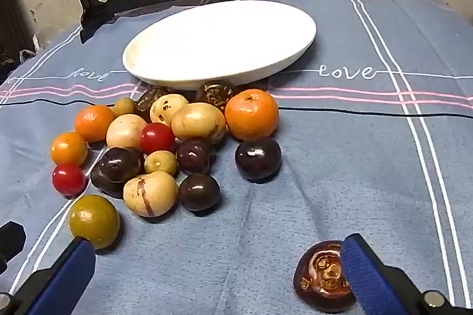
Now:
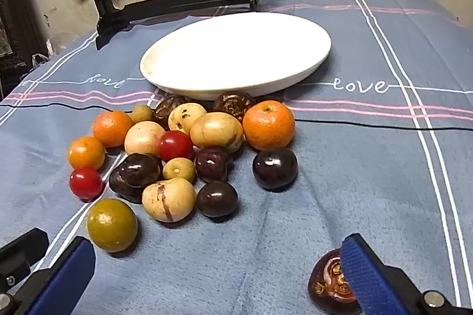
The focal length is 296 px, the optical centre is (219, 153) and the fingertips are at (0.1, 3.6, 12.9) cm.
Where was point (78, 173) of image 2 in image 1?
[60, 169]
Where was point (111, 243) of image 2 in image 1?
[93, 240]
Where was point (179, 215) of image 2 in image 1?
[160, 210]
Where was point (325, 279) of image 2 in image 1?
[310, 273]
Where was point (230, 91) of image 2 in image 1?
[212, 80]
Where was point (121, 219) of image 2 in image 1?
[102, 216]
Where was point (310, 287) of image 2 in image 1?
[295, 282]
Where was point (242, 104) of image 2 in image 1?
[224, 94]
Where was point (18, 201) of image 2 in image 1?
[4, 200]
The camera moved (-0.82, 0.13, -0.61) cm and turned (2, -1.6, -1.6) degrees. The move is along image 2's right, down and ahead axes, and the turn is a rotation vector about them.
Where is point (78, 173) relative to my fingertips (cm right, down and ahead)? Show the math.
Match in image 1: (60, 169)
Lens distortion: too large to triangulate
Depth ≈ 24.8 cm
Right of the camera ≈ -12.9 cm
Down from the camera ≈ 1.8 cm
Offset = (right, down, depth) - fingertips = (-12.9, 1.8, 24.8) - (0.1, 3.6, 12.9) = (-13.0, -1.8, 11.9) cm
Would the fingertips close on that exact spot? no
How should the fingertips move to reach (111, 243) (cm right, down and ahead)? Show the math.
Match in image 1: (93, 240)
Lens distortion: too large to triangulate
Depth ≈ 19.3 cm
Right of the camera ≈ -7.6 cm
Down from the camera ≈ 6.4 cm
Offset = (right, down, depth) - fingertips = (-7.6, 6.4, 19.3) - (0.1, 3.6, 12.9) = (-7.7, 2.8, 6.4) cm
Would the fingertips close on that exact spot? no
